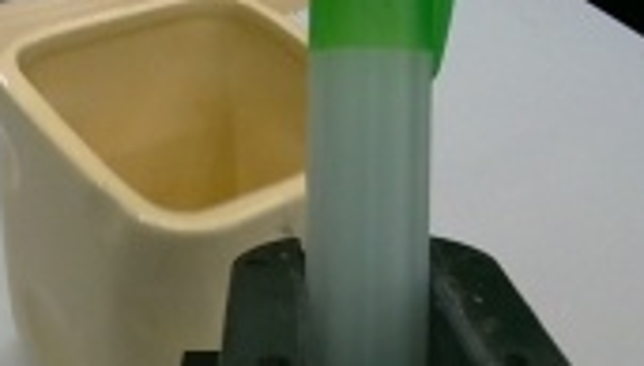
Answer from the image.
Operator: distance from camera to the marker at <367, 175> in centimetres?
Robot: Its depth is about 7.8 centimeters.
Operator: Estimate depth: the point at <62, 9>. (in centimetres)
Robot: It's roughly 46.9 centimeters from the lens.
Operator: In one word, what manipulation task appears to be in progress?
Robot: Placing
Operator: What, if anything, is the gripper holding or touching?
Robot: The gripper is holding an upright cylindrical object with a translucent grey body and a green top.
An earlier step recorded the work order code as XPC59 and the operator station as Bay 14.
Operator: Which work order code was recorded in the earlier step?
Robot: The recorded work order code was XPC59.
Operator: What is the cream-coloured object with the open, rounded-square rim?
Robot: A ceramic cup or container
